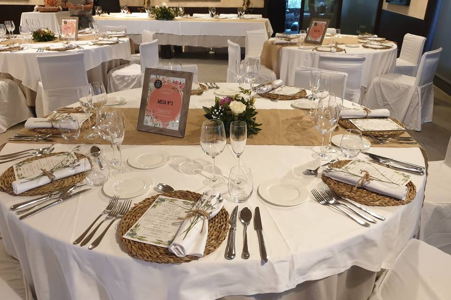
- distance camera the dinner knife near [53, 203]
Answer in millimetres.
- ~1513 mm
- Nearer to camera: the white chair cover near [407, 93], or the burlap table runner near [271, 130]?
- the burlap table runner
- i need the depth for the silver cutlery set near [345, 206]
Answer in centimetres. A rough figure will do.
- ~151 cm
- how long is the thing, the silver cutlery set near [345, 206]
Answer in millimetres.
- ~263 mm
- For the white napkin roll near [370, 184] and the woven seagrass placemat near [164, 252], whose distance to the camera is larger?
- the white napkin roll
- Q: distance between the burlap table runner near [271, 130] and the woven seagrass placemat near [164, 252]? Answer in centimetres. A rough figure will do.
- ~97 cm
